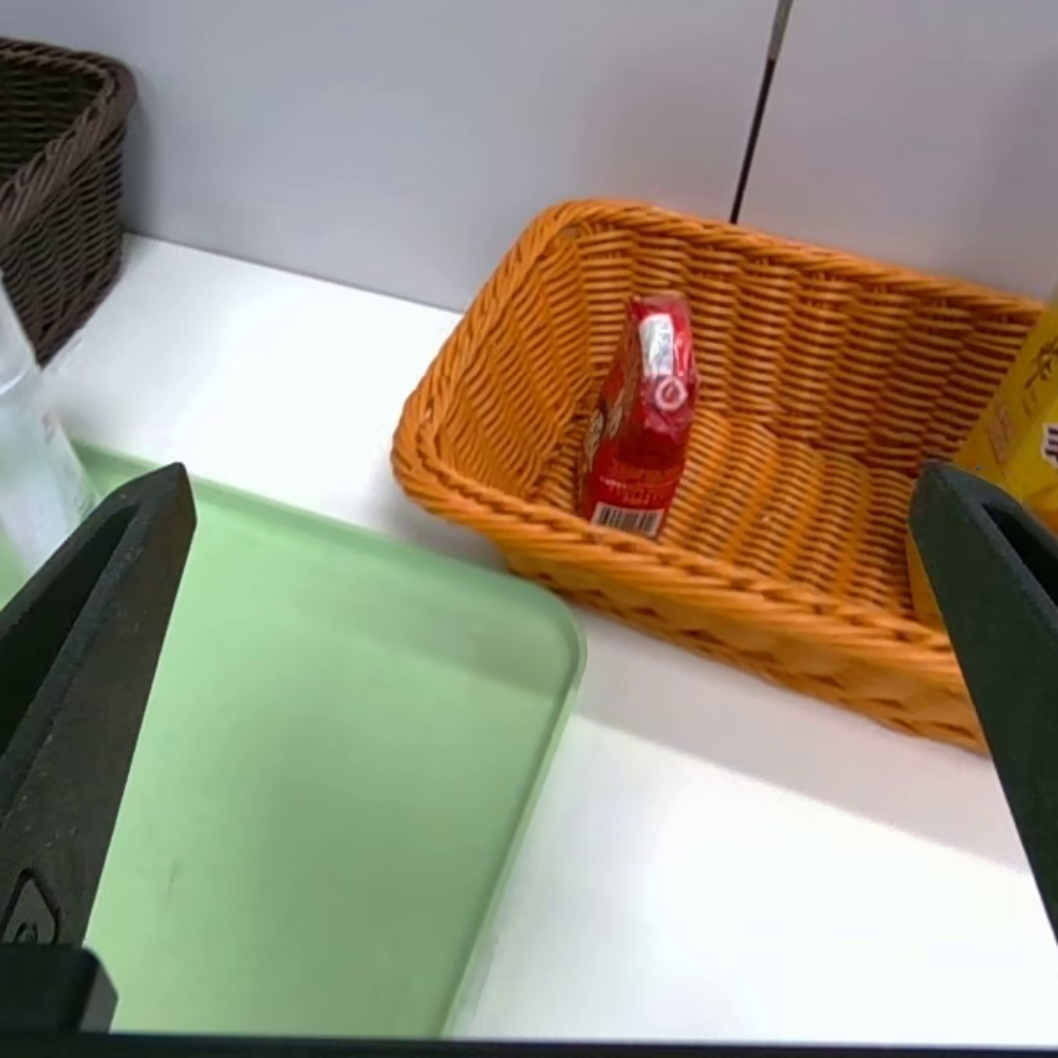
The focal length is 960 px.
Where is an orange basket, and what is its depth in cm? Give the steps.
Position in the image: (853, 350)
Edges: (676, 642), (776, 239)
Span in the image = sqrt((776 - 676)^2 + (642 - 239)^2) = 415 px
Actual span ≈ 17.9 cm
Depth = focal length * actual span / span in the image = 960 * 17.9 / 415 = 41.4 cm
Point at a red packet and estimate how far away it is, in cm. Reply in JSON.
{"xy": [651, 387], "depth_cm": 33.7}
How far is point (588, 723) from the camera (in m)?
0.374
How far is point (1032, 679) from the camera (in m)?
0.098
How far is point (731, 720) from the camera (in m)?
0.375
